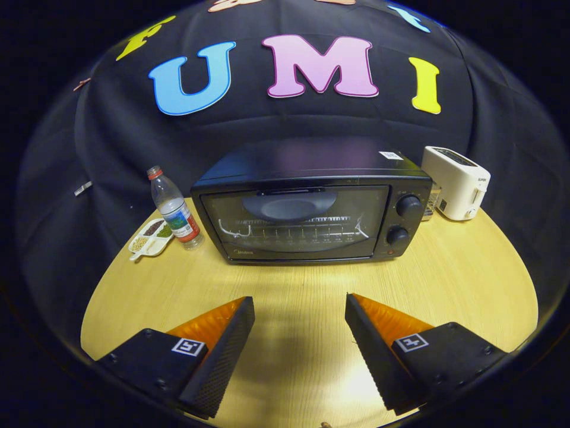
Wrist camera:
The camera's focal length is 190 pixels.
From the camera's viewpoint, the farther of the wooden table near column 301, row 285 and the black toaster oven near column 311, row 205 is the wooden table.
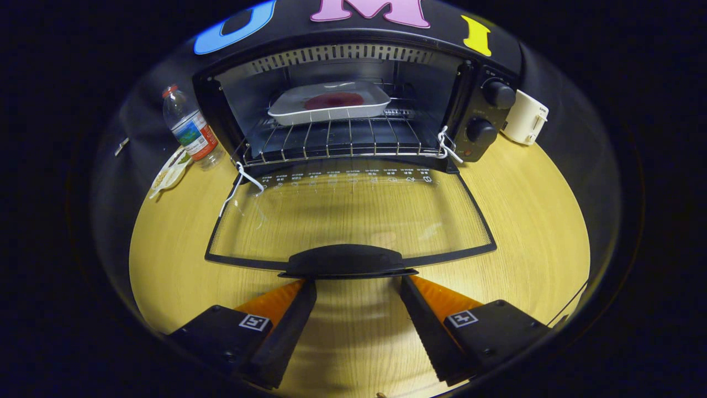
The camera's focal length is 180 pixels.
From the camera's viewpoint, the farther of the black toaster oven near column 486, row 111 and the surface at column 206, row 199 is the surface at column 206, row 199.
